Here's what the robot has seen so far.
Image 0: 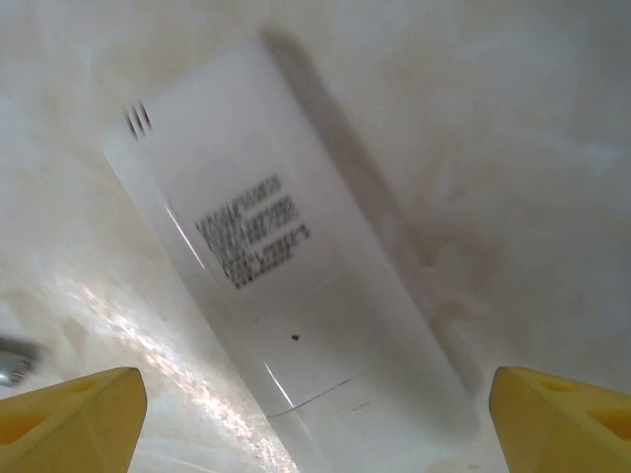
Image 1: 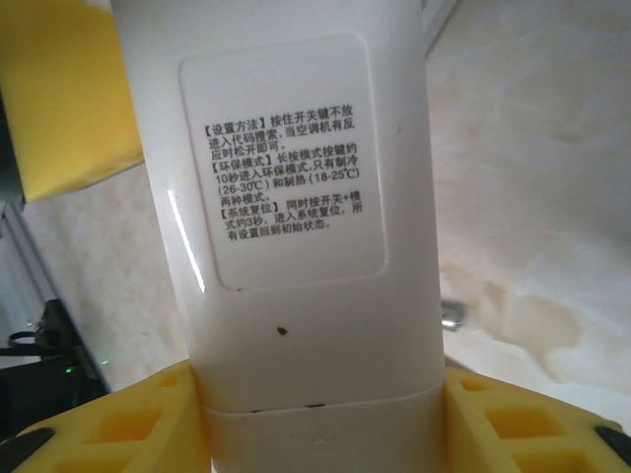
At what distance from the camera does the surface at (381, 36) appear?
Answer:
Looks like 0.065 m.
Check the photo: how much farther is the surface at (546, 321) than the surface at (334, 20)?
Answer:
The surface at (546, 321) is 0.092 m farther back.
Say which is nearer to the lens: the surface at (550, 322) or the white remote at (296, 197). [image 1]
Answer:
Going with the white remote at (296, 197).
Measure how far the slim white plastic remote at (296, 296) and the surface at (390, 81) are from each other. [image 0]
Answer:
About 0.069 m apart.
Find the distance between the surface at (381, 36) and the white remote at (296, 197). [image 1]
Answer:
I get 0.031 m.
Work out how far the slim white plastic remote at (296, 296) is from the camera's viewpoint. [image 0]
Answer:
0.104 m or so.
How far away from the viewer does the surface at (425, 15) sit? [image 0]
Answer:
0.112 m.
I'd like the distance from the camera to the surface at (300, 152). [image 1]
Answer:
I'd estimate 0.068 m.
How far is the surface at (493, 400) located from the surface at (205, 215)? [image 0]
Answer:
Roughly 0.087 m.
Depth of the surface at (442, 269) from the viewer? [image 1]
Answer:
Around 0.181 m.
